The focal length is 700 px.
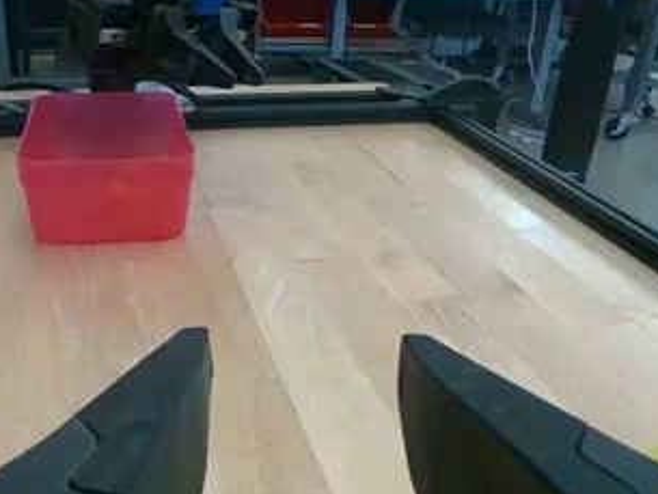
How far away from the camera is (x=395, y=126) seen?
82.7cm

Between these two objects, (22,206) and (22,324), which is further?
(22,206)

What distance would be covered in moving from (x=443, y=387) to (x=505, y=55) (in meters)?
3.98

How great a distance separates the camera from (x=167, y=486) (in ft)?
0.23

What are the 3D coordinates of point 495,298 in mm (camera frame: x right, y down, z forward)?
(108, 34, 481)

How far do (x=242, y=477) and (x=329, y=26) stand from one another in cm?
356.1

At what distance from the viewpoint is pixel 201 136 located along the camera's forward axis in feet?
2.41

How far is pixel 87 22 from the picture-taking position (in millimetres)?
480

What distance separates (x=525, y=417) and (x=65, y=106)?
23.04 inches

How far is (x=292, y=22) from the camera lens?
3615 mm

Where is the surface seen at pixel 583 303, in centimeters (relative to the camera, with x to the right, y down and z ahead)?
(16.7, 3.7, 49.0)

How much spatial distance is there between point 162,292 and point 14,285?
9.8 centimetres

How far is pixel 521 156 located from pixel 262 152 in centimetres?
25.2

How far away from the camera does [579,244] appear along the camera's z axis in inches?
22.49

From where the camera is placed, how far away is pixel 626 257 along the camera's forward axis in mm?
558

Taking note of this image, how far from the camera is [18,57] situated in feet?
8.09

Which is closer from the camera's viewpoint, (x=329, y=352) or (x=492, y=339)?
(x=329, y=352)

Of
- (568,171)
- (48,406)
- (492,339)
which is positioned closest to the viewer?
(48,406)

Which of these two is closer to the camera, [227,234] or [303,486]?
[303,486]

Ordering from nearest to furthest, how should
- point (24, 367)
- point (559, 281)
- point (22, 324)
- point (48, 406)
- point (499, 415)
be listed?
point (499, 415)
point (48, 406)
point (24, 367)
point (22, 324)
point (559, 281)

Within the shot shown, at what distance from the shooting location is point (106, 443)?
2.56 inches

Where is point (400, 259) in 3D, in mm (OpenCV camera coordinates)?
(50, 9, 520)

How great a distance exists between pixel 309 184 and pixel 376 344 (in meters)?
0.25
